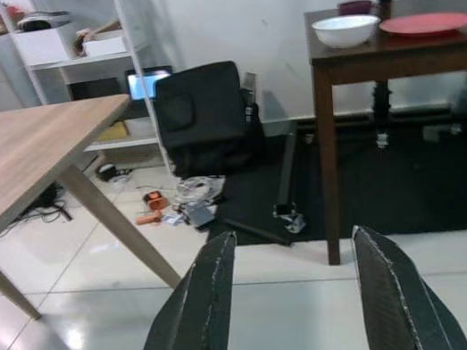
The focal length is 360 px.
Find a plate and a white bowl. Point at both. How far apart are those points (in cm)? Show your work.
Plate: at (429, 24), depth ≈ 87.0 cm
White bowl: at (344, 31), depth ≈ 82.0 cm
Gap in the image plane ≈ 22.1 cm
Depth gap = 87.0 - 82.0 = 5.0 cm
Distance = sqrt(gap in the image plane^2 + depth gap^2) = sqrt(22.1^2 + 5.0^2) = 22.7 cm
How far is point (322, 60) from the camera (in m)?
0.779
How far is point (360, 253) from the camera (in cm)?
10.3
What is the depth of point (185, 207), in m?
1.492
